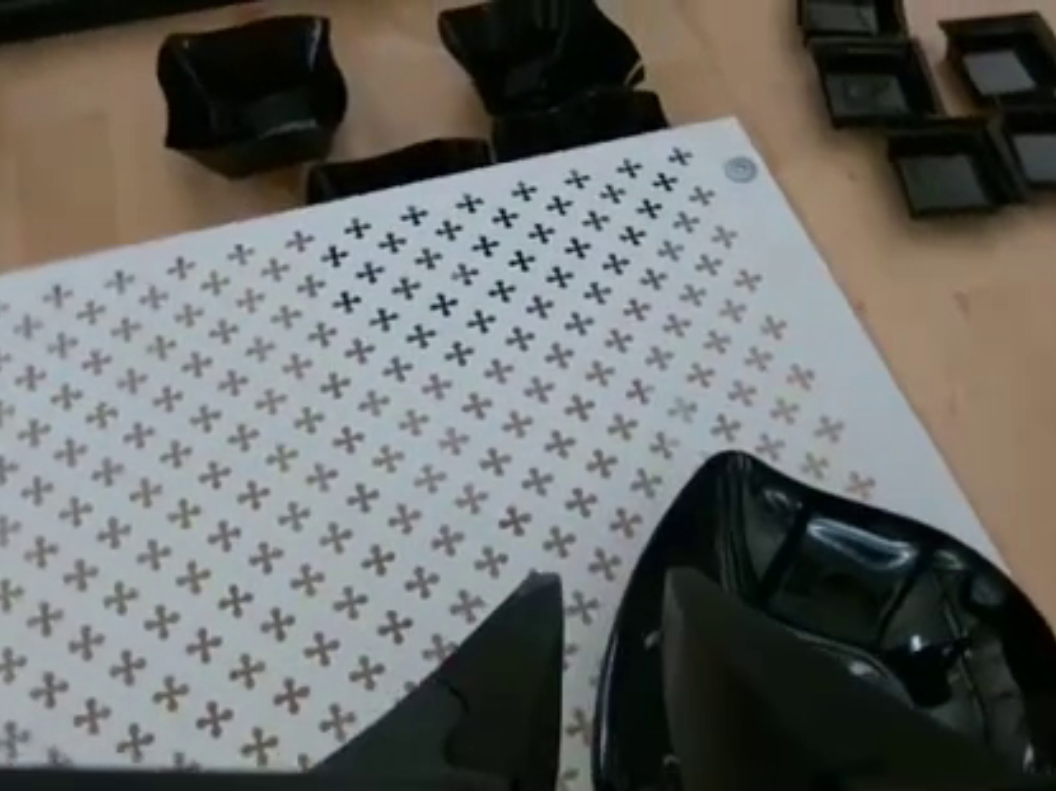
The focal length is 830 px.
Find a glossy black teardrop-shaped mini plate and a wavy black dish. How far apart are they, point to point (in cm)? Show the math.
Glossy black teardrop-shaped mini plate: pixel (604, 115), depth ≈ 39.1 cm
Wavy black dish: pixel (253, 85), depth ≈ 43.0 cm
Difference across the image ≈ 18.3 cm
Depth difference = 43.0 - 39.1 = 3.9 cm
Straight-line distance = √(difference across the image² + depth difference²) = √(18.3² + 3.9²) = 18.7 cm
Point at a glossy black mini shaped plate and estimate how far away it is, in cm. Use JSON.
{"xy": [1006, 52], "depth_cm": 46.5}
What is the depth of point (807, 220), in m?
0.417
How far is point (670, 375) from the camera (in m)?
0.207
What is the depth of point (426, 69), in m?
0.460
